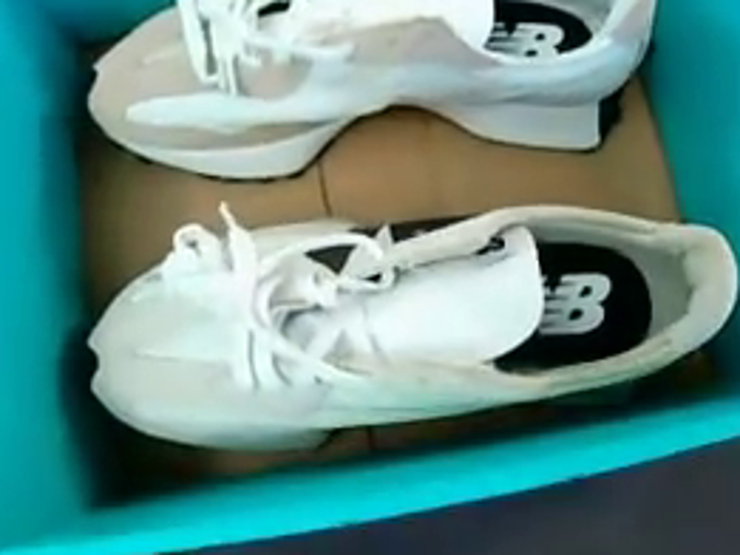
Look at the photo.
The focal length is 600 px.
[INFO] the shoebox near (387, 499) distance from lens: 17 cm.
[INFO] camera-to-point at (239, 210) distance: 33 cm.
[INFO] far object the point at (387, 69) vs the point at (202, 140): The point at (202, 140).
